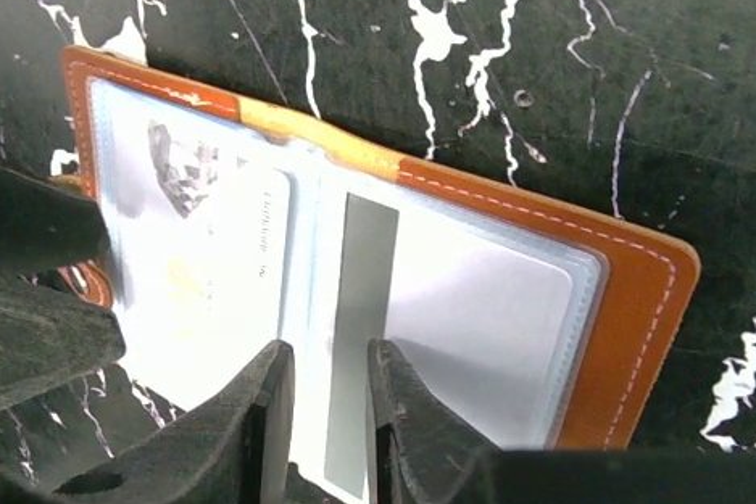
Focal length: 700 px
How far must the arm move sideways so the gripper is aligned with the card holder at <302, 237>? Left 5 millimetres.
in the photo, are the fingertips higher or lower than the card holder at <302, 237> Lower.
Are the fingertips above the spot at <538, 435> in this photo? Yes.
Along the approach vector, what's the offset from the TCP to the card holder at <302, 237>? Roughly 25 millimetres.
